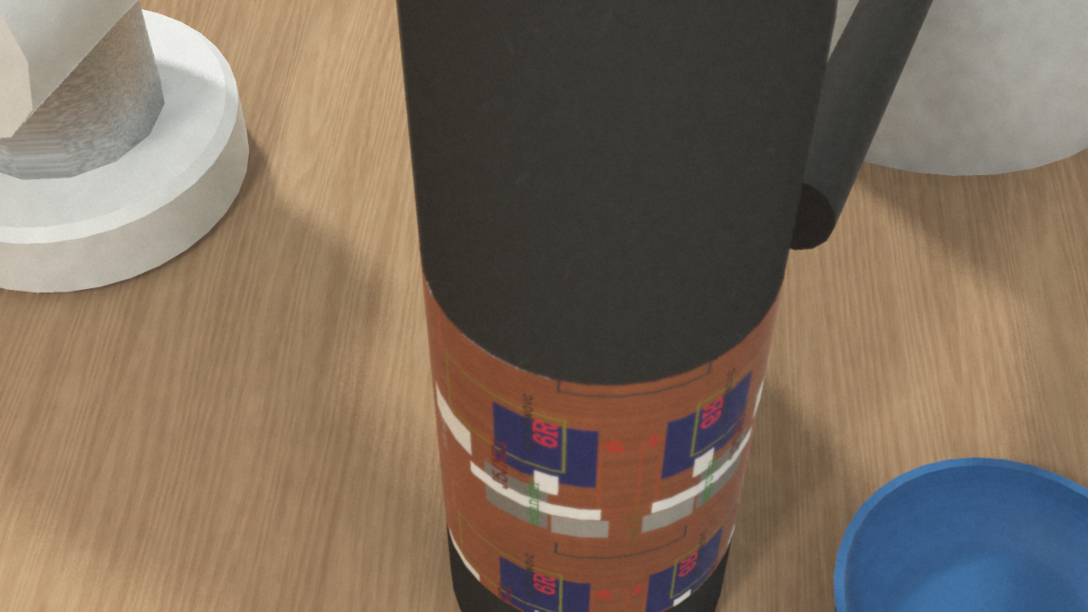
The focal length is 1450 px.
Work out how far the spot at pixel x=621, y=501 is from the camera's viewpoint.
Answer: The spot at pixel x=621, y=501 sits about 359 millimetres away.
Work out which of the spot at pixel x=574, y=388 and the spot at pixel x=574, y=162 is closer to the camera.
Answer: Should be the spot at pixel x=574, y=162.
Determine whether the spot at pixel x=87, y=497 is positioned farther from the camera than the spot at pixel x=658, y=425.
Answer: Yes
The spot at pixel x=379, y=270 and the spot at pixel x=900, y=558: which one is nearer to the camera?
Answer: The spot at pixel x=900, y=558 is nearer the lens.
